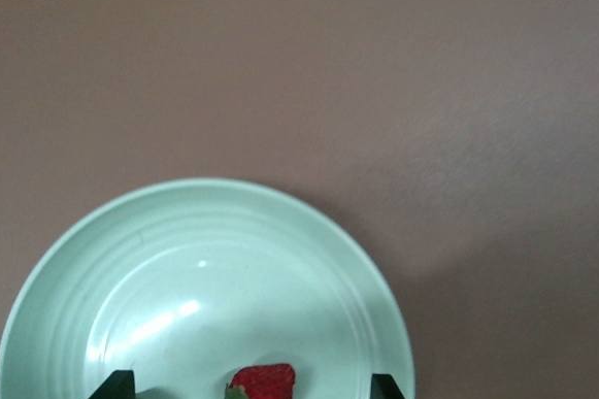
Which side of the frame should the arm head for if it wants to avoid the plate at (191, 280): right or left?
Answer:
right
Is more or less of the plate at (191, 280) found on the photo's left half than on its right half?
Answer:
more
